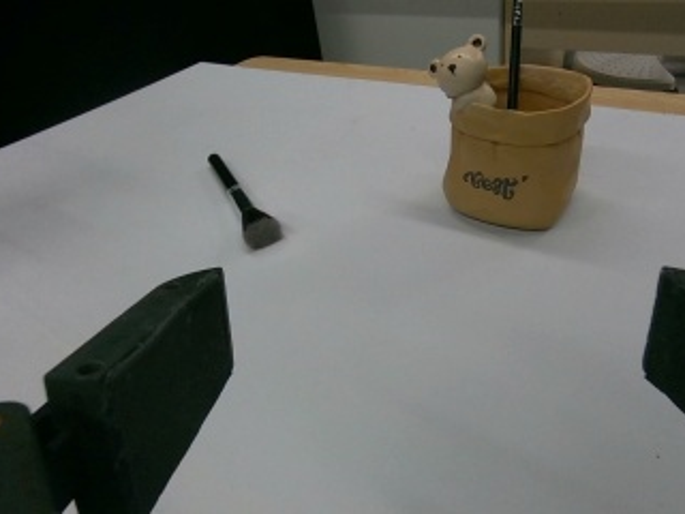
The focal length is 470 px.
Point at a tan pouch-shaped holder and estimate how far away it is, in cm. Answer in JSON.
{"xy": [516, 148], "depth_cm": 24.9}
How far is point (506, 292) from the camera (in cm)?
24.7
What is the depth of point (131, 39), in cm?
123.8
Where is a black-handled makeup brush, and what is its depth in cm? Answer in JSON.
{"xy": [242, 202], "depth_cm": 33.1}
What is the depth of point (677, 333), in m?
0.087
